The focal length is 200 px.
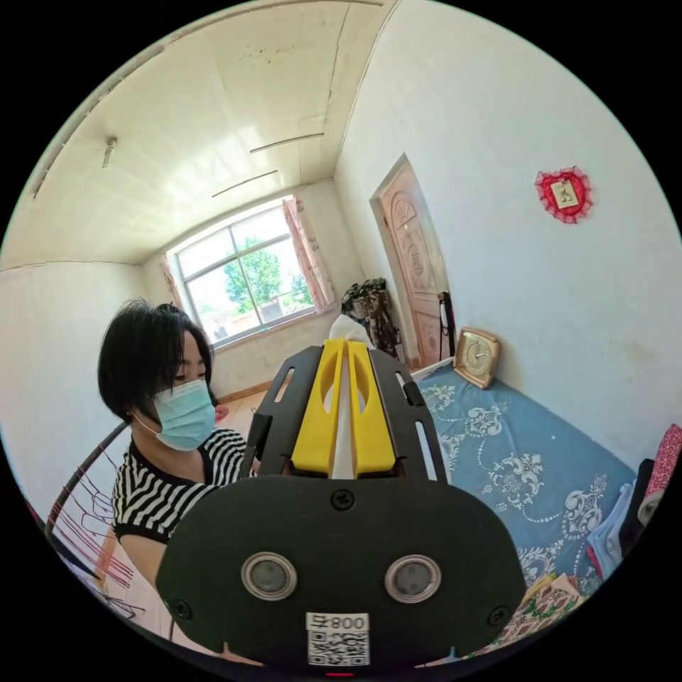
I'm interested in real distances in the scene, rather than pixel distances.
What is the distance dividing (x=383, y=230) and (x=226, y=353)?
3.334m

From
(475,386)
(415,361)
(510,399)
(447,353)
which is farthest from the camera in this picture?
(415,361)

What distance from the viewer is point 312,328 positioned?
3474 mm

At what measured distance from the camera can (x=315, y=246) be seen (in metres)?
3.041

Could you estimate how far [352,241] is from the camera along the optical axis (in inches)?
123.75

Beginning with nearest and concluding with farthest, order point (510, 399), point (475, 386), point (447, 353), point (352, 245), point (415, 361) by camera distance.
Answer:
point (510, 399) → point (475, 386) → point (447, 353) → point (415, 361) → point (352, 245)

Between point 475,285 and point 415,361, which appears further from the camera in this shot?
point 415,361

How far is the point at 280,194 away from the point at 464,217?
3145mm

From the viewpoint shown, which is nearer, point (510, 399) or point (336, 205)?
point (510, 399)

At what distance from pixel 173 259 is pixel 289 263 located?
7.678 feet

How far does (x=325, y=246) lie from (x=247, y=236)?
4.762 feet

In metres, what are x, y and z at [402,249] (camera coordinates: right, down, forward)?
(0.649, -1.096, 2.006)

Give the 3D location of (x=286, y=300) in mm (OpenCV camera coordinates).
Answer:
(-1016, -852, 3411)

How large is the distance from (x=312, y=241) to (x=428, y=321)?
226.4cm

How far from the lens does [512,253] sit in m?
0.734

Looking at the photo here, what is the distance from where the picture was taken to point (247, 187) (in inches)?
88.31

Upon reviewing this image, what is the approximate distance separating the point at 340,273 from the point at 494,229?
8.854 ft

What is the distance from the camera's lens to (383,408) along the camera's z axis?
77mm

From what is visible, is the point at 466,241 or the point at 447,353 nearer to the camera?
the point at 466,241

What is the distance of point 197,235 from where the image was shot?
2.711 metres

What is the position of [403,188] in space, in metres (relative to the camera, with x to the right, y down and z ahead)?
(0.559, -1.489, 1.463)

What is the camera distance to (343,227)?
3.063 m

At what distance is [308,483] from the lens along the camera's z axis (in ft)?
0.158
